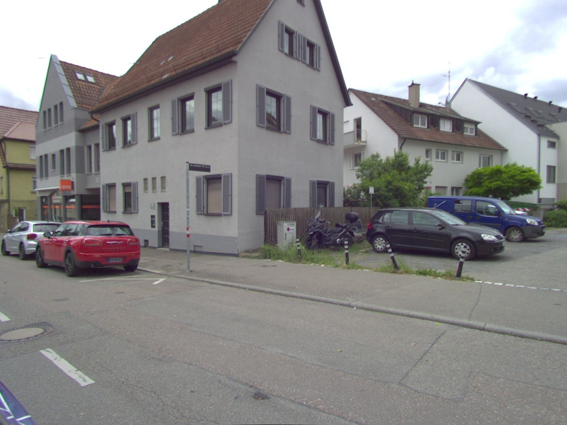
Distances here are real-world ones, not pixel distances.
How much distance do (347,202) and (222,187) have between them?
303 inches

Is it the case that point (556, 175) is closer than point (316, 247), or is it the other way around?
point (316, 247)

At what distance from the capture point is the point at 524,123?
2951 cm

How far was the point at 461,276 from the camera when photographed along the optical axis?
7619 mm

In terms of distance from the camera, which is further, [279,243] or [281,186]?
[281,186]

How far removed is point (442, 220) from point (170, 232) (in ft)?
33.3

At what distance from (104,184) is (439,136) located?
2376 cm

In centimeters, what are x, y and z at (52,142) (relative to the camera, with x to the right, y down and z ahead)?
(-1564, -458, 2358)

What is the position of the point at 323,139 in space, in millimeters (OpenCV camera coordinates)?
(1860, -3318, 16512)

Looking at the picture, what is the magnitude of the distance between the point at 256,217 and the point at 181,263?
3093 mm

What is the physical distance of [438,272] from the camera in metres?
8.08

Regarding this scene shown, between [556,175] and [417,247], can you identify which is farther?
[556,175]

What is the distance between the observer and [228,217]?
40.1 feet

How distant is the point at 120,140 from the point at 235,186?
8606 mm

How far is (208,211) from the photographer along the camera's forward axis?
13031 mm

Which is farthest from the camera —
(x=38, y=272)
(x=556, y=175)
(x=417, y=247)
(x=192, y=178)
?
(x=556, y=175)

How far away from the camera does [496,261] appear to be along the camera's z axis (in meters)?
9.95

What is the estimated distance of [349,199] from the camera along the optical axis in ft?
57.5

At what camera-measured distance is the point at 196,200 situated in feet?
43.8

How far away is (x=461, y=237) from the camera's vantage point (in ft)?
34.5

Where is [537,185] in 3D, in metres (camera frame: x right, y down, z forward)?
(17.26, -1.82, 24.45)

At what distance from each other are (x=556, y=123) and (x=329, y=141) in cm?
2591

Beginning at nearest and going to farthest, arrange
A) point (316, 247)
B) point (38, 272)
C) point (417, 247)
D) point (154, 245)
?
point (38, 272)
point (417, 247)
point (316, 247)
point (154, 245)
